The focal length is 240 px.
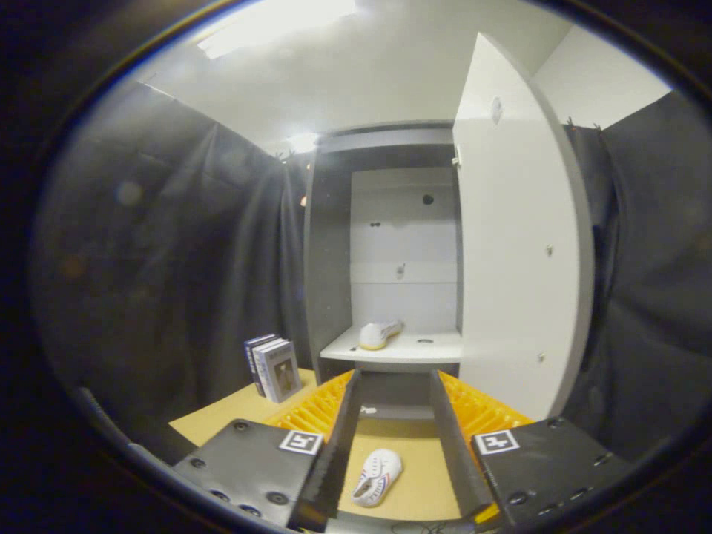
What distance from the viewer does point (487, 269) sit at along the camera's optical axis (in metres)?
0.322

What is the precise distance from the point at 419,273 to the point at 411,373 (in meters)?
0.383

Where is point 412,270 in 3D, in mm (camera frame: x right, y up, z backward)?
(178, -12, -750)

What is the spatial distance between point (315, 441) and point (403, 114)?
1.946 meters

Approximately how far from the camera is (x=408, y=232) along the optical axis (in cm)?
75.8

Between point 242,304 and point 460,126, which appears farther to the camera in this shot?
point 242,304

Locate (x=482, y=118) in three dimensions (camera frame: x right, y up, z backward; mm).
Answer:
(170, 259, -259)

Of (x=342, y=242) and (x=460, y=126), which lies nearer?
(x=460, y=126)

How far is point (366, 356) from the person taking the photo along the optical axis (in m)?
0.501

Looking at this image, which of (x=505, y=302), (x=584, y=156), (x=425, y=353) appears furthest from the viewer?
(x=584, y=156)

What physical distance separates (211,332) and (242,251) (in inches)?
15.95

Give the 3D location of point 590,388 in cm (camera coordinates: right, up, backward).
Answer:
(103.6, -65.1, -56.8)

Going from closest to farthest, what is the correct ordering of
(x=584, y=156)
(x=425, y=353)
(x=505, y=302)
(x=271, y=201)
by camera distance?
(x=505, y=302)
(x=425, y=353)
(x=584, y=156)
(x=271, y=201)

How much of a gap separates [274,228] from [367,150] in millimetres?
754

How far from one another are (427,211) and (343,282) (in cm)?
37.0

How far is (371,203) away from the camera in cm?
79.8

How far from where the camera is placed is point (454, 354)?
1.546ft

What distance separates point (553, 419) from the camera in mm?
53

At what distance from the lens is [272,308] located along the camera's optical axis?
43.38 inches

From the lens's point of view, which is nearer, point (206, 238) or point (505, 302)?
point (505, 302)

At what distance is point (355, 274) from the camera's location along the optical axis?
805mm

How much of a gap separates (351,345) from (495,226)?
46.0cm

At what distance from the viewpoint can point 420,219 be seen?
749 millimetres
